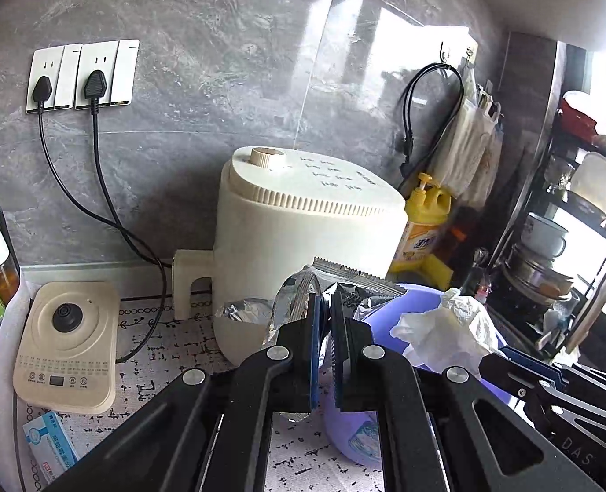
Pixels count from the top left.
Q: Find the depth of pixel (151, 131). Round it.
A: 31 cm
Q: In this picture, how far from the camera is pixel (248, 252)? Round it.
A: 24 cm
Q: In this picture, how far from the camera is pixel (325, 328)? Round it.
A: 12 cm
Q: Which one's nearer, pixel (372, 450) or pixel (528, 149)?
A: Pixel (372, 450)
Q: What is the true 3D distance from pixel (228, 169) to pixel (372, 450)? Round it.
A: 32 cm
